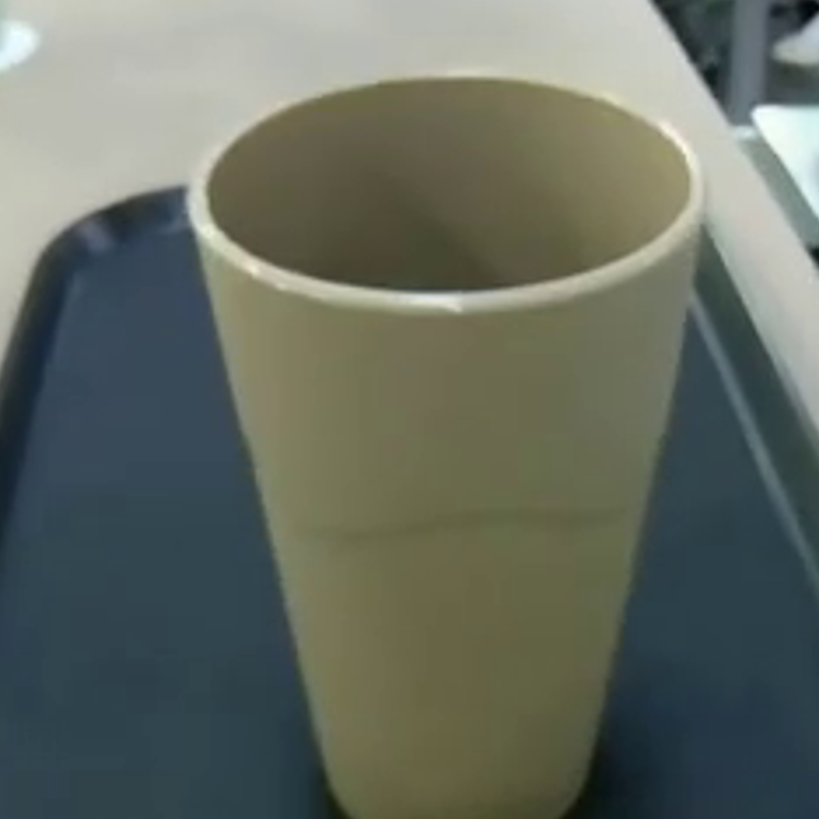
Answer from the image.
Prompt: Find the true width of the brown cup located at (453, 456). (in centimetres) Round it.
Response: 7

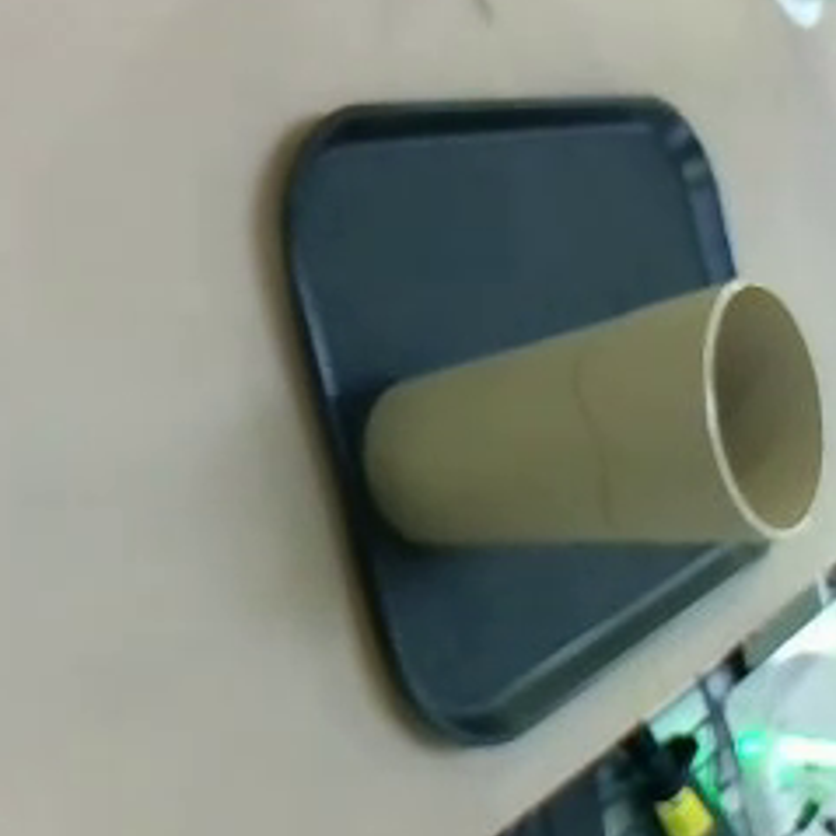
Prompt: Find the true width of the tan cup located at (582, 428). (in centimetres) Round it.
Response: 7

